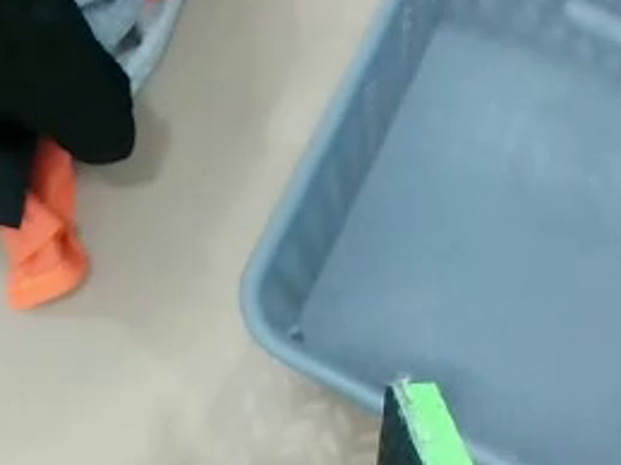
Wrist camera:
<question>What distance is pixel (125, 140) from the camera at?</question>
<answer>37.2 centimeters</answer>
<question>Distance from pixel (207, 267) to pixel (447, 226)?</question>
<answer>11.8 centimeters</answer>
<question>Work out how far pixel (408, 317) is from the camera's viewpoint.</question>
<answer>41.2 centimeters</answer>
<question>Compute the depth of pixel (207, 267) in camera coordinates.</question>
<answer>42.3 centimeters</answer>
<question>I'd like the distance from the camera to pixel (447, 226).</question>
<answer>42.0 centimeters</answer>
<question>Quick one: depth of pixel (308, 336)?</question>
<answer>41.2 centimeters</answer>
